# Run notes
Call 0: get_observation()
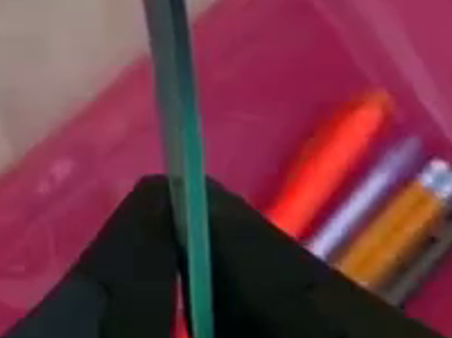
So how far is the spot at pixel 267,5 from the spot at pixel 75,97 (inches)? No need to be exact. distance from the spot at pixel 267,5 to the spot at pixel 75,97 is roughly 3 inches
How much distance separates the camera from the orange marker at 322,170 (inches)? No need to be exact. The distance between the camera and the orange marker at 322,170 comes out to 10 inches.
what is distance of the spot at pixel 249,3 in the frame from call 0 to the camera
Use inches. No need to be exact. The spot at pixel 249,3 in the frame from call 0 is at a depth of 10 inches.
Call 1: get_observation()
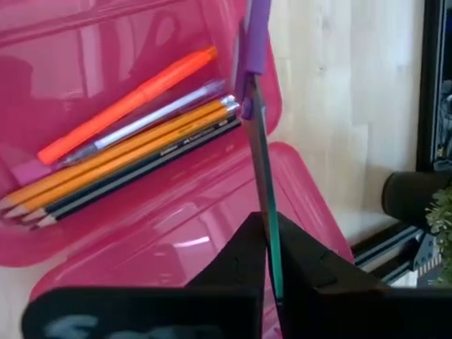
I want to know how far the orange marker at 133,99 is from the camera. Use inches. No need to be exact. The orange marker at 133,99 is at a depth of 8 inches.
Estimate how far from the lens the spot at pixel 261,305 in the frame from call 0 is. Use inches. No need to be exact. The range from the camera to the spot at pixel 261,305 in the frame from call 0 is 3 inches.
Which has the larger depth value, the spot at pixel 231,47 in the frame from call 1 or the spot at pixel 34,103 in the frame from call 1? Given the spot at pixel 231,47 in the frame from call 1 and the spot at pixel 34,103 in the frame from call 1, the farther one from the lens is the spot at pixel 231,47 in the frame from call 1.
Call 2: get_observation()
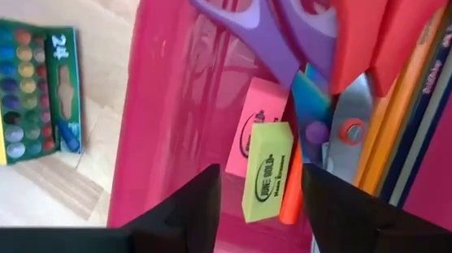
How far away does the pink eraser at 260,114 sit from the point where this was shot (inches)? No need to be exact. The distance between the camera and the pink eraser at 260,114 comes out to 5 inches.
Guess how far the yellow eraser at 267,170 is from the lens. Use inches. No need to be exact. The yellow eraser at 267,170 lies at roughly 5 inches from the camera.
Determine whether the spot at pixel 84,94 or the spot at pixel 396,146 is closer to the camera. Comparing the spot at pixel 84,94 with the spot at pixel 396,146, the nearer to the camera is the spot at pixel 396,146.
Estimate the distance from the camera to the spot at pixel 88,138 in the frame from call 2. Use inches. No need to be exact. In camera coordinates, the spot at pixel 88,138 in the frame from call 2 has a depth of 6 inches.
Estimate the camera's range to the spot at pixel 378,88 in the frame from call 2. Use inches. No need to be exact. Looking through the camera, the spot at pixel 378,88 in the frame from call 2 is about 4 inches away.
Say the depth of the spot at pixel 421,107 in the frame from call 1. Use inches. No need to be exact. The spot at pixel 421,107 in the frame from call 1 lies at roughly 18 inches from the camera.
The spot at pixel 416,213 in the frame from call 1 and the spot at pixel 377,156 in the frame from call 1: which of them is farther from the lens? Comparing the spot at pixel 377,156 in the frame from call 1 and the spot at pixel 416,213 in the frame from call 1, the more distant object is the spot at pixel 377,156 in the frame from call 1.
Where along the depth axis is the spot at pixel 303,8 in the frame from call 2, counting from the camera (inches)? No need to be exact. The range from the camera to the spot at pixel 303,8 in the frame from call 2 is 4 inches.
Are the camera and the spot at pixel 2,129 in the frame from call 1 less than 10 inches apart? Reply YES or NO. YES.
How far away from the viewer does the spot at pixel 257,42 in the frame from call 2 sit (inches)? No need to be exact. Seen from the camera, the spot at pixel 257,42 in the frame from call 2 lies at a depth of 4 inches.
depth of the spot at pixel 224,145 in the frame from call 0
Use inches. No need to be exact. The spot at pixel 224,145 in the frame from call 0 is at a depth of 10 inches.
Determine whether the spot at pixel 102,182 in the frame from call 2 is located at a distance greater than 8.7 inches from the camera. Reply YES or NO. NO.
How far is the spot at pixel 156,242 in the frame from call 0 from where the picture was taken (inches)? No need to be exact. The spot at pixel 156,242 in the frame from call 0 is at a depth of 3 inches.
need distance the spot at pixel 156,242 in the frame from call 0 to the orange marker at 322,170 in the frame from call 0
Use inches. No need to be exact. The Euclidean distance from the spot at pixel 156,242 in the frame from call 0 to the orange marker at 322,170 in the frame from call 0 measures 7 inches.
